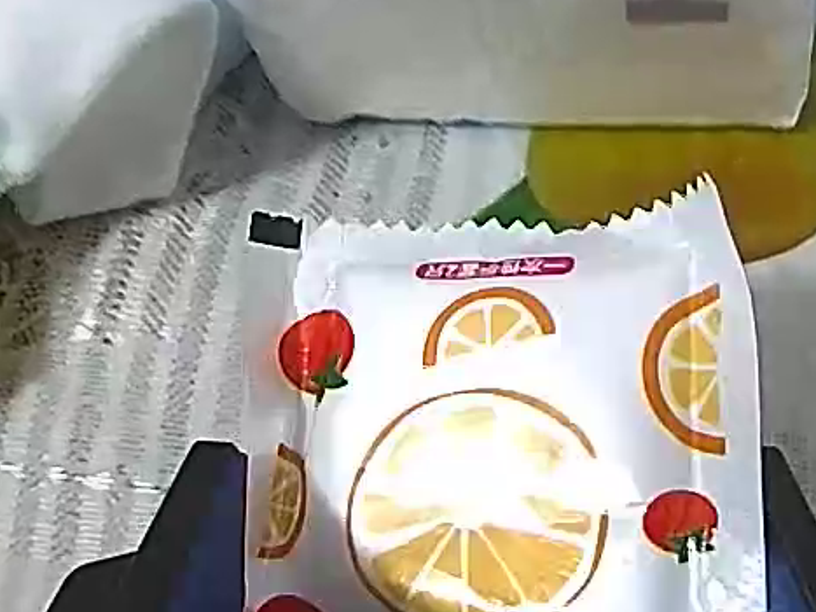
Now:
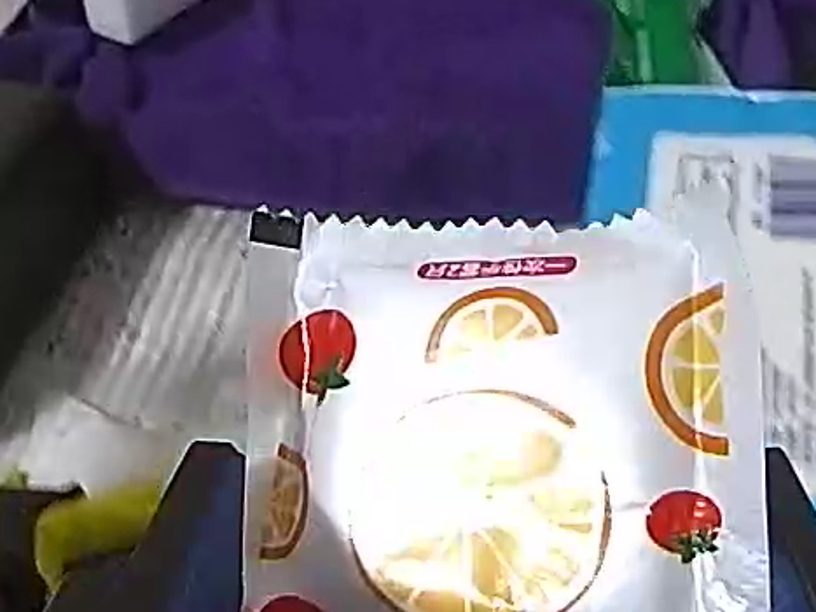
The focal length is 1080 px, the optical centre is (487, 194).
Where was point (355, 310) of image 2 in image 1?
moved
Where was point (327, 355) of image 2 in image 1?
moved
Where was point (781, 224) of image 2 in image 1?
out of view
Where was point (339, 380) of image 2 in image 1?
moved
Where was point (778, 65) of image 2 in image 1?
out of view
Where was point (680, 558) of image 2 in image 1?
moved
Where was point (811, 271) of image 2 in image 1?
out of view
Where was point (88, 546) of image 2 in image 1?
out of view
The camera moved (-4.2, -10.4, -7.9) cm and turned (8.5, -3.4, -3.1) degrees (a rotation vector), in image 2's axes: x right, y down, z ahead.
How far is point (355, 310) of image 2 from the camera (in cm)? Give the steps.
In image 1: it moved, so can't triangulate
Estimated depth ≈ 11.4 cm
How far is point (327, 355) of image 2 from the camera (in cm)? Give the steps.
In image 1: it moved, so can't triangulate
Estimated depth ≈ 11.3 cm
